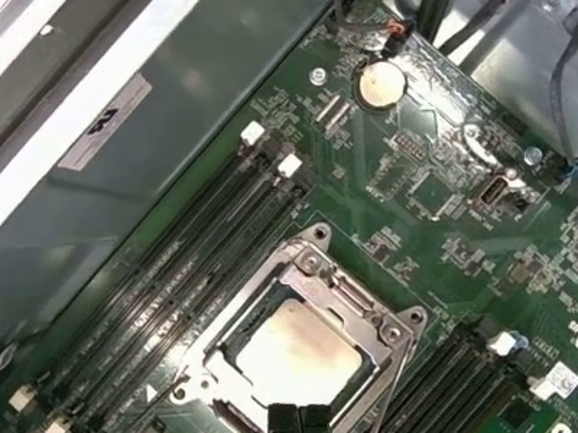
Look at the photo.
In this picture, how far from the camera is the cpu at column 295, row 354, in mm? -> 245 mm
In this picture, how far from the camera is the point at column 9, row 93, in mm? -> 103 mm
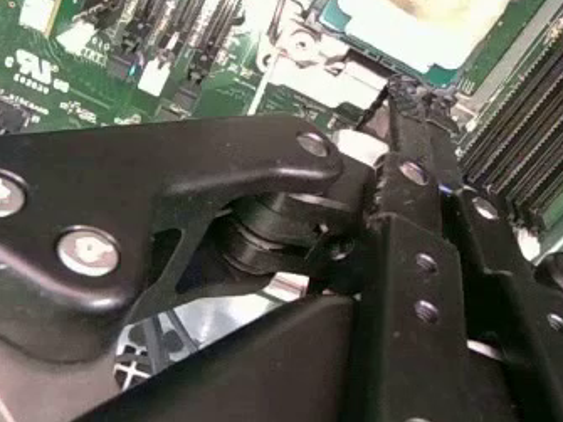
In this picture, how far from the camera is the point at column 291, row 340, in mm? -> 78 mm
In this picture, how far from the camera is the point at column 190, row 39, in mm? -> 202 mm
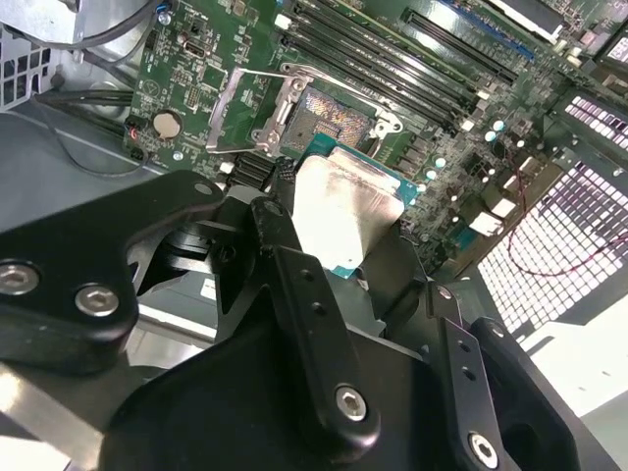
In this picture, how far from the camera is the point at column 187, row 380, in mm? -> 62 mm
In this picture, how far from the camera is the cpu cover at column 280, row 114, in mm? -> 292 mm
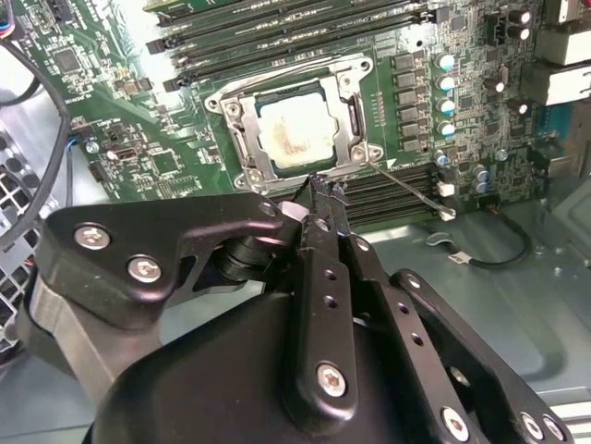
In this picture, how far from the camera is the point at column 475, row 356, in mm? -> 93 mm
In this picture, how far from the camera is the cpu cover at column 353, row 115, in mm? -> 224 mm
